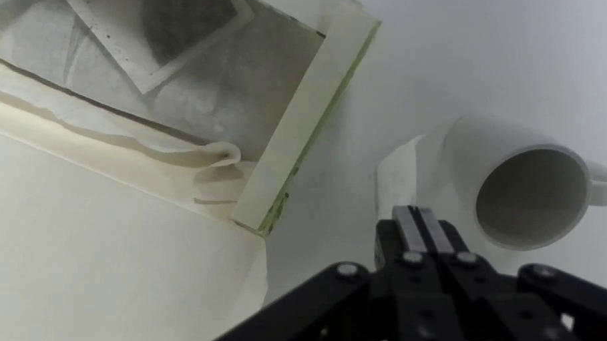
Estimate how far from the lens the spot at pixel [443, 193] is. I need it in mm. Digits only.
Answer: 395
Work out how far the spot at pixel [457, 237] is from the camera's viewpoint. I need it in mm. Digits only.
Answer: 146
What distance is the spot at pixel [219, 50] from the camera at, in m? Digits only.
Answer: 0.285
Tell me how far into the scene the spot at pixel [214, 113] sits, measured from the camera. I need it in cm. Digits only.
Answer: 29.6
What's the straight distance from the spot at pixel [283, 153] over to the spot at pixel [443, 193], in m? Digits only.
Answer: 0.199
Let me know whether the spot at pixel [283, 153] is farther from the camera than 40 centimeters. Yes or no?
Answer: no
